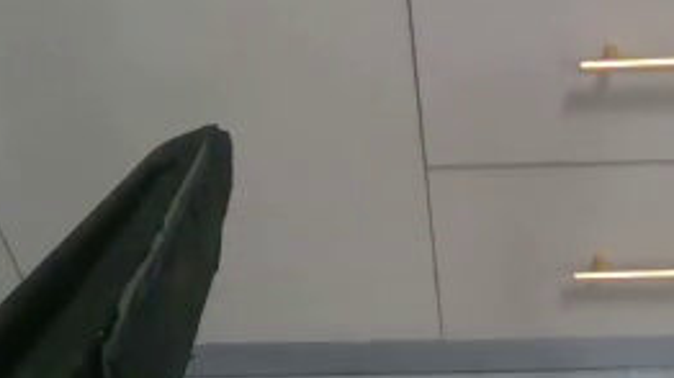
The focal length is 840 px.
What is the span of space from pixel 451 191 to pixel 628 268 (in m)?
0.199

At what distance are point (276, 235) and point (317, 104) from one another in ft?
0.534

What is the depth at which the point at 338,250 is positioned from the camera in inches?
32.86

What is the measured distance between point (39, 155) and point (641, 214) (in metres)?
0.549

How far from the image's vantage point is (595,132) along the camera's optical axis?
2.300 ft

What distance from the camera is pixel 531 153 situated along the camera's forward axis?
72.4 cm

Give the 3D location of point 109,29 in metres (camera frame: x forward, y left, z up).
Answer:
(0.714, 0.178, 0.129)

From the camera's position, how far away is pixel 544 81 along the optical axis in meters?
0.676

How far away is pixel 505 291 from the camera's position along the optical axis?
84.1cm

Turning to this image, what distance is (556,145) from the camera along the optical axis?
71.5 cm

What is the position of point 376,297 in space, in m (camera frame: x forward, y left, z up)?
(0.871, -0.044, -0.110)

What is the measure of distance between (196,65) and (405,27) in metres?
0.178

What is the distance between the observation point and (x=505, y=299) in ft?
2.787

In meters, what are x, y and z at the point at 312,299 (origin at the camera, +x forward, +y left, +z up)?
(0.887, 0.021, -0.113)

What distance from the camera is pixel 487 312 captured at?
0.865 m

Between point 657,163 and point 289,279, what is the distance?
15.02 inches

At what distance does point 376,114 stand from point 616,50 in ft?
0.683

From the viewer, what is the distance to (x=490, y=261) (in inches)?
32.11
